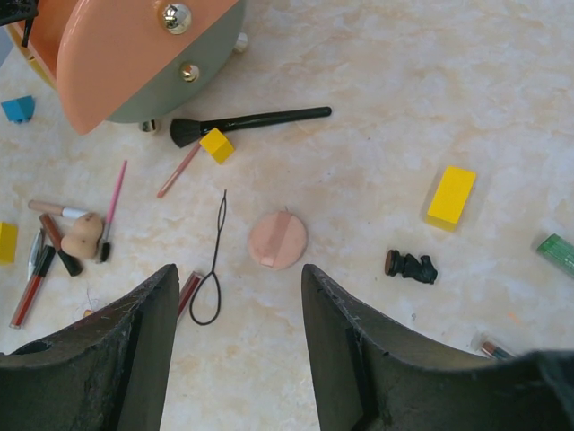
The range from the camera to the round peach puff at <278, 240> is 38.4 centimetres.
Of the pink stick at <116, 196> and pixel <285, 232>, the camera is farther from the pink stick at <116, 196>.
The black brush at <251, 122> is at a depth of 44.0 centimetres.
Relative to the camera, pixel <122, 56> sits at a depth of 25.7 centimetres.
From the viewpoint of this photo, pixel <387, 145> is 40.4 centimetres away.
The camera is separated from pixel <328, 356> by 10.4 centimetres.
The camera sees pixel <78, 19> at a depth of 22.4 centimetres.
